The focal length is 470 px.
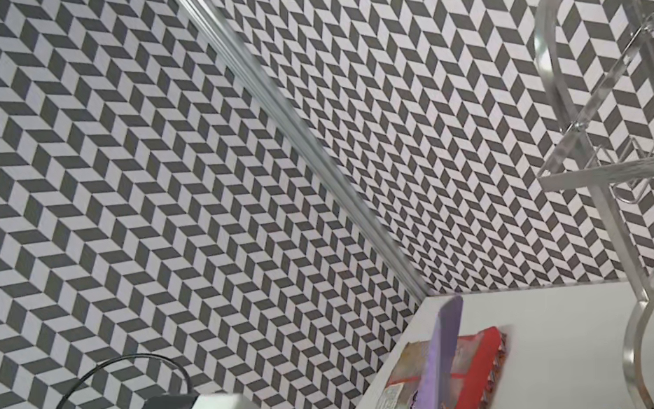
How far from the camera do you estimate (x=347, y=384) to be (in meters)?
0.904

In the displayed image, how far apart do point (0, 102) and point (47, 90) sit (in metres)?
0.053

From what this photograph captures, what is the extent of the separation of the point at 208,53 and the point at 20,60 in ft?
0.798

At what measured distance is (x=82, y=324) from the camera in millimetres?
723

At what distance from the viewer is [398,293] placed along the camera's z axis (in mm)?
989

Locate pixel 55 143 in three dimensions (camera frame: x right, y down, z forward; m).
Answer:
(-0.347, -0.069, 0.750)

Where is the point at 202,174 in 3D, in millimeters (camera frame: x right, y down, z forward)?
(-187, -40, 838)

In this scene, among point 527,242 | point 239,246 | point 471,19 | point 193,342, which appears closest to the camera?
point 471,19

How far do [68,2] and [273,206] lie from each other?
14.84 inches

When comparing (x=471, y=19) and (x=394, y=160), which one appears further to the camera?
(x=394, y=160)

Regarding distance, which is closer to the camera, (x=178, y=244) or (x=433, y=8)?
(x=433, y=8)

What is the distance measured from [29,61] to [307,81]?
1.183 feet

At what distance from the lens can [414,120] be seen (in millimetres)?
724

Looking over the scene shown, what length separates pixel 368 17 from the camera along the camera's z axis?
2.191 ft

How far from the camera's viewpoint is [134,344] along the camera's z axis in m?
0.746

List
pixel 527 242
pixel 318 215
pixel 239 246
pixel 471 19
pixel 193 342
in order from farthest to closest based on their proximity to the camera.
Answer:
pixel 318 215, pixel 239 246, pixel 193 342, pixel 527 242, pixel 471 19

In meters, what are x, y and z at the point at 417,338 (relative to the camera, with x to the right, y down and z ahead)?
(0.179, 0.245, 0.881)

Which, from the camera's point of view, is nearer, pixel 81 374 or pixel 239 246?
pixel 81 374

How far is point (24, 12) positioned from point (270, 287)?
1.560 ft

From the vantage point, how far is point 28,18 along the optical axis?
30.03 inches

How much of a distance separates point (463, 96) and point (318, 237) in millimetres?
400

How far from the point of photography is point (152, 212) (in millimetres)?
792

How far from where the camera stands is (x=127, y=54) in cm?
81.5
